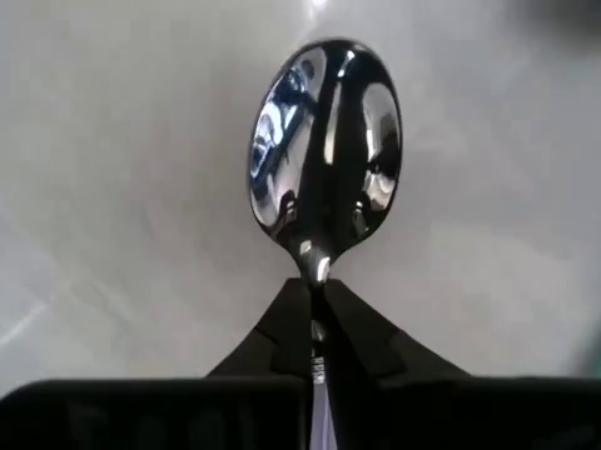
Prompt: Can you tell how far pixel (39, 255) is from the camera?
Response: about 11.0 centimetres

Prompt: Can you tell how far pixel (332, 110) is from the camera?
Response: about 10.2 centimetres

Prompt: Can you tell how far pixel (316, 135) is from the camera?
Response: about 10.3 centimetres

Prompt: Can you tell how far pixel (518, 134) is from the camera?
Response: about 12.0 centimetres

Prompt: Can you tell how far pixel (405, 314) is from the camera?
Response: about 12.9 centimetres

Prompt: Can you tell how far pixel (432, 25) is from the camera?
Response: about 10.9 centimetres

